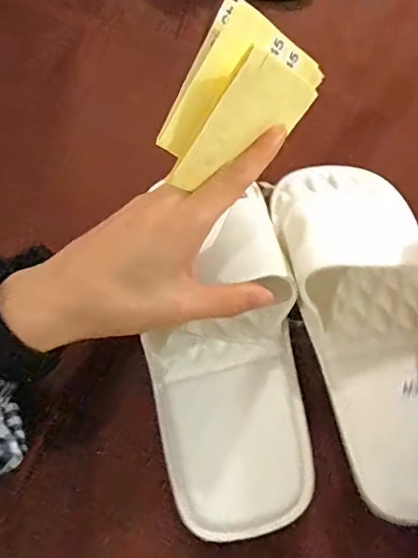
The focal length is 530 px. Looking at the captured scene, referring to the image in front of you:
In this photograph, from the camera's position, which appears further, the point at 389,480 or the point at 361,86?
the point at 361,86

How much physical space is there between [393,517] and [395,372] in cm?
7.7

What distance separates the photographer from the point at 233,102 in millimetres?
267

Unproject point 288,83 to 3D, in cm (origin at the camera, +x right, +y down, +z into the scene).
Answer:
(4.5, -11.1, 28.8)

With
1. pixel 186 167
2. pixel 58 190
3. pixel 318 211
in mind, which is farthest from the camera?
pixel 58 190

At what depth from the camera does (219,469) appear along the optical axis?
300 millimetres

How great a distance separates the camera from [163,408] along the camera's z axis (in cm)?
32.6

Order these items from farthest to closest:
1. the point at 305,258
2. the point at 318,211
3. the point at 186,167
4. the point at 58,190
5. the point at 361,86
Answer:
1. the point at 58,190
2. the point at 361,86
3. the point at 318,211
4. the point at 305,258
5. the point at 186,167

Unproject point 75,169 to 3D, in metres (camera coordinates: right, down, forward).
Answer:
(-0.169, -0.143, 0.692)

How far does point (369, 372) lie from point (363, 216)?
105 mm

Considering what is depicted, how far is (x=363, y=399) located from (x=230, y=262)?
0.112 metres

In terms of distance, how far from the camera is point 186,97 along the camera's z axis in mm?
265

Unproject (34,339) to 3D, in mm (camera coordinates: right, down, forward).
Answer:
(-86, 29, 281)

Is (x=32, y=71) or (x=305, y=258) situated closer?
(x=305, y=258)

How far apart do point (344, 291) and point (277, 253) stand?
5.4 cm

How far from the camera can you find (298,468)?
11.67 inches

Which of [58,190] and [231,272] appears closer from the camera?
[231,272]

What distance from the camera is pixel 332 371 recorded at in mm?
316

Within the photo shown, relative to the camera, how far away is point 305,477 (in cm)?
29.5

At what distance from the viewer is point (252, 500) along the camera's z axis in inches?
11.49

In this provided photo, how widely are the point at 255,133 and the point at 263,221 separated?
2.72 inches

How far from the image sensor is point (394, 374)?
1.024ft

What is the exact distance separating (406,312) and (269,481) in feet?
0.436
